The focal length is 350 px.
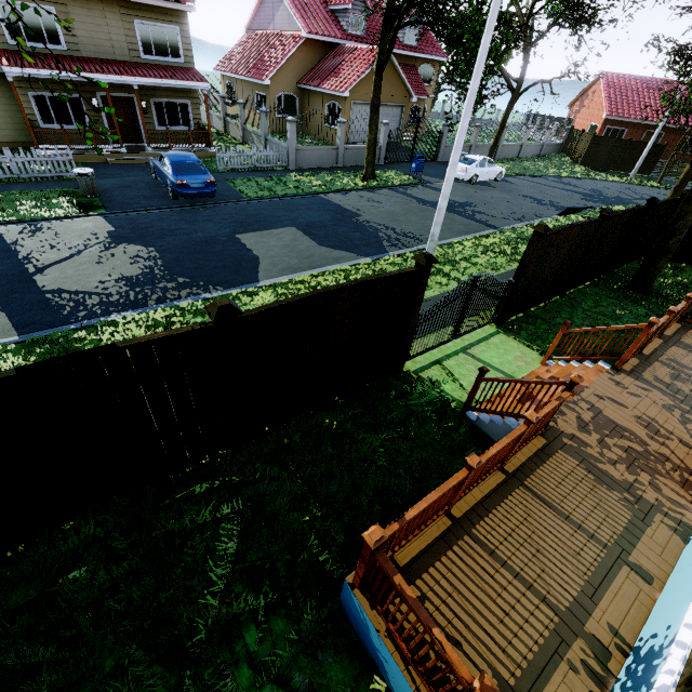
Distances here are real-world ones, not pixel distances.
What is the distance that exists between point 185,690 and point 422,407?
4860 millimetres

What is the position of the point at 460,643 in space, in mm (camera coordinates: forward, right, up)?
(3182, 1049, -2739)

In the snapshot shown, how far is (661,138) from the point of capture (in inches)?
1319

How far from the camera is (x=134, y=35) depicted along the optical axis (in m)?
16.4

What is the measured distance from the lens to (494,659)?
3.12 meters

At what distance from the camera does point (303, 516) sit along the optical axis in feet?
15.3

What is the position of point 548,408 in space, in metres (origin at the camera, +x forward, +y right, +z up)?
(4.35, 2.55, -0.78)

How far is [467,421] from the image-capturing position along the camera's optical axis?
625 centimetres

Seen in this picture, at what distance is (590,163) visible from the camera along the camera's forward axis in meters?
31.0

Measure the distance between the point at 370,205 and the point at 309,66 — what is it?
738 inches

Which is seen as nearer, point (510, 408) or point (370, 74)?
point (510, 408)

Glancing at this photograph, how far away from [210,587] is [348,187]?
1808 cm

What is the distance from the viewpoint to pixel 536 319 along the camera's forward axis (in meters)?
9.48

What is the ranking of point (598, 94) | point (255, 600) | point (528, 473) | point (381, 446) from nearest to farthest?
point (255, 600) < point (528, 473) < point (381, 446) < point (598, 94)

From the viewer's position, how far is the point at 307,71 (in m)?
26.8

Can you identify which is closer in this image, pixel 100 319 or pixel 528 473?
pixel 528 473

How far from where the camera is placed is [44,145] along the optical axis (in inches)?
655

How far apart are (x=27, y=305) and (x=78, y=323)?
1491 millimetres

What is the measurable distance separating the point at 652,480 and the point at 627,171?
37815 mm

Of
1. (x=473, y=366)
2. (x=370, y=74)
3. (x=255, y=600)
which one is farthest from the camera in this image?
(x=370, y=74)

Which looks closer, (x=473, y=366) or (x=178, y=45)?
(x=473, y=366)

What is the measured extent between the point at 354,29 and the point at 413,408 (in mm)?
33389

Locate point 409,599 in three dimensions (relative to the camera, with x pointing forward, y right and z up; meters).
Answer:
(2.61, 0.48, -1.91)
